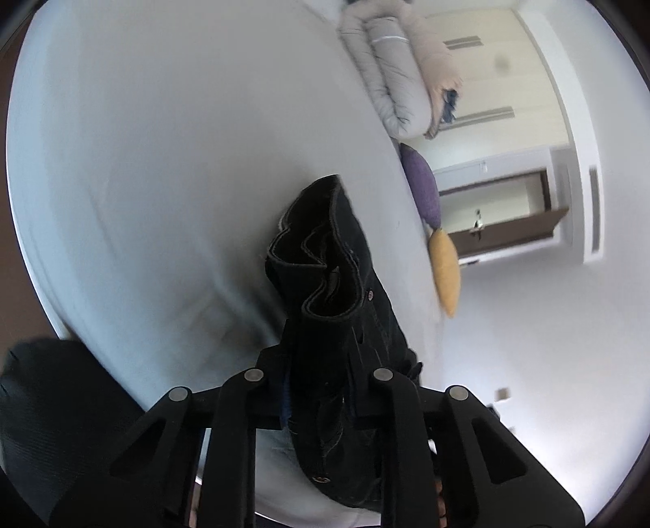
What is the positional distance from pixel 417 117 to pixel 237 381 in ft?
3.771

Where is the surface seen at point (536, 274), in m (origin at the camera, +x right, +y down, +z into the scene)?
(2.343, 0.117, 2.041)

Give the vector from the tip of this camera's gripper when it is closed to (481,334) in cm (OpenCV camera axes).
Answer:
(138.3, 58.0, 170.5)

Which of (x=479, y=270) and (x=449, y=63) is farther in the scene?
(x=479, y=270)

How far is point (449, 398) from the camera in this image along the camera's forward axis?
6.5cm

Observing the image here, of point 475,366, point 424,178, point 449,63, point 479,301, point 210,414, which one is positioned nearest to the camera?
point 210,414

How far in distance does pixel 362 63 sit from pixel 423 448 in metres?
1.241

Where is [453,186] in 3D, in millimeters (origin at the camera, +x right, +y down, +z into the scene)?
(1614, -949, 2734)

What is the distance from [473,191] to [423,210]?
82.85 inches

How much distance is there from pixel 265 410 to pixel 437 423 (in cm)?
5.6

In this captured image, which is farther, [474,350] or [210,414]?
[474,350]

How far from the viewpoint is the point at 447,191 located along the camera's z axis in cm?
280.9

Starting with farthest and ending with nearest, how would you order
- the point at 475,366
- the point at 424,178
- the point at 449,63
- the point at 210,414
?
1. the point at 475,366
2. the point at 424,178
3. the point at 449,63
4. the point at 210,414

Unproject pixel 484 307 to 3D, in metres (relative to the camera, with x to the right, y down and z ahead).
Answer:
(1.569, 0.427, 2.085)

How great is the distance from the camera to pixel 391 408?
6.5 centimetres

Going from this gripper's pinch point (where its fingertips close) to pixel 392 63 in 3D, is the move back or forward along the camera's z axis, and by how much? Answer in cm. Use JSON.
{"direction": "forward", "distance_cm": 67.6}

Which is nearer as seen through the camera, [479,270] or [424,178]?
[424,178]

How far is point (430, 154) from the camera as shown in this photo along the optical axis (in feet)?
7.439

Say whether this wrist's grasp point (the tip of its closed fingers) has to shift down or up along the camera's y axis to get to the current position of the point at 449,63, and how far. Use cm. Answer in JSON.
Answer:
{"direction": "up", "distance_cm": 90.8}

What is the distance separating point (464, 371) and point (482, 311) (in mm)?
728

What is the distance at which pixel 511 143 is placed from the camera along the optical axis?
183.8cm

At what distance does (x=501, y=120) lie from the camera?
177.6 cm

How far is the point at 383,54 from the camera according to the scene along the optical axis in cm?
80.5

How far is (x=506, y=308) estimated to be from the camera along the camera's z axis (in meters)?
1.927

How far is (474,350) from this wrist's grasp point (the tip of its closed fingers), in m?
2.146

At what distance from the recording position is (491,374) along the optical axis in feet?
4.776

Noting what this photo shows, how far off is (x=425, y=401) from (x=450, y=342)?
225.1cm
